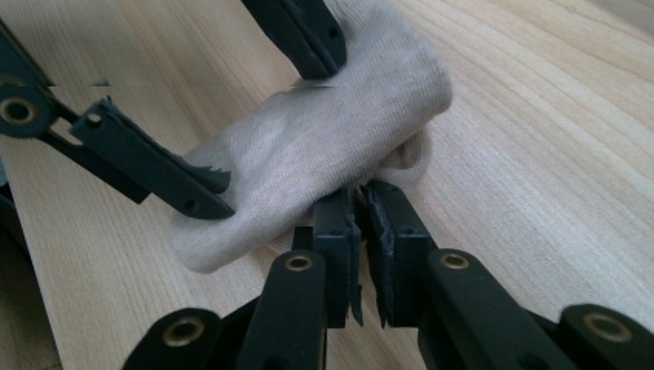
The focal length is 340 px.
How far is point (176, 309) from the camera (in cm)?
11.8
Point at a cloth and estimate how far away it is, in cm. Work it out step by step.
Location: (316, 141)
Edge pixels: (205, 272), (420, 36)
Apparent size = √((420 − 205)² + (272 − 36)²) = 319 px
True size ≈ 8.3 cm
Distance = focal length × true size ÷ apparent size = 340 × 8.3 ÷ 319 = 8.8 cm
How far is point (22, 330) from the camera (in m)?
0.15
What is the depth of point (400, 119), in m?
0.08
